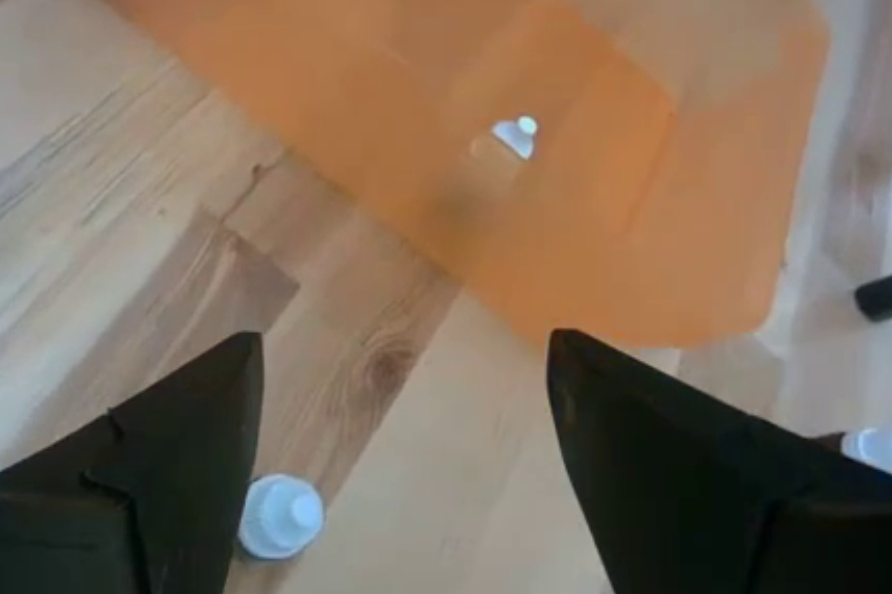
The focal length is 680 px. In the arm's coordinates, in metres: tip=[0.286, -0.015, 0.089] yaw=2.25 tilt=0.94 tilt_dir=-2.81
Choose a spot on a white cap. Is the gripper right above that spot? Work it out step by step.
White cap: at (283, 503)
Spot straight below the gripper: (248, 471)
Gap right in the picture ≈ -0.003 m
Gap up in the picture ≈ -0.014 m
Picture right, in the arm's axes = (cos(yaw), sin(yaw)) = (cos(2.25), sin(2.25)) = (-0.628, 0.778)
Picture up, in the arm's axes = (-sin(yaw), cos(yaw)) = (-0.778, -0.628)
Move = gap right × picture right + gap up × picture up = -0.003 × (-0.628, 0.778) + (-0.014) × (-0.778, -0.628) = (0.013, 0.006) m
Goal = tip + move = (0.286, -0.015) + (0.013, 0.006) = (0.299, -0.009) m
Distance to move = √(0.013² + 0.006²) = 0.014 m
Lined up (within 0.02 m)? 0.014 < 0.02, so yes
